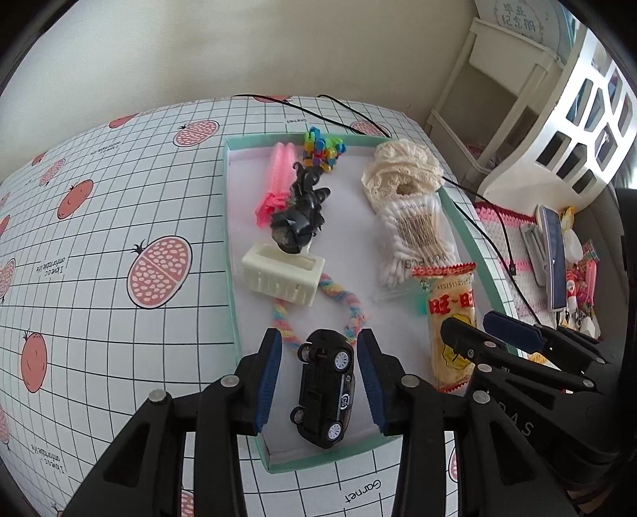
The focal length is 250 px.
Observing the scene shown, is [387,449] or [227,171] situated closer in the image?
[387,449]

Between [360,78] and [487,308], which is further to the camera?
[360,78]

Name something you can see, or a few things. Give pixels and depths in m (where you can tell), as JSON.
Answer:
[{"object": "tray", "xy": [233, 278]}, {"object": "toy car", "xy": [325, 396], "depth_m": 0.129}]

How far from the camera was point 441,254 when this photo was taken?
18.4cm

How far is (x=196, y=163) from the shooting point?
24.3cm

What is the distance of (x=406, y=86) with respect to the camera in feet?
1.280

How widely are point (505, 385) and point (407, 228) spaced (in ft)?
0.482

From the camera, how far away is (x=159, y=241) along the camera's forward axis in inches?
7.57

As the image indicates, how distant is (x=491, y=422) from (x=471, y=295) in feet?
0.427

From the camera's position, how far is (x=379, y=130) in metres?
0.337

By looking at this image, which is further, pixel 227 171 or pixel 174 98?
pixel 174 98

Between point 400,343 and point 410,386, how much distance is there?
0.119 meters

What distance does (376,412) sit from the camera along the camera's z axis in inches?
2.91

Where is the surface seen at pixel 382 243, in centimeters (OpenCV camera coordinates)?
(5.6, -2.6, 20.8)

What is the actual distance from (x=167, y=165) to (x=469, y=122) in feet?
2.094

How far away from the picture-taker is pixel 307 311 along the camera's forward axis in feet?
0.603

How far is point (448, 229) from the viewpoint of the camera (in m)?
0.195

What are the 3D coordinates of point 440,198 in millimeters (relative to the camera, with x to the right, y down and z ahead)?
(141, -87, 248)
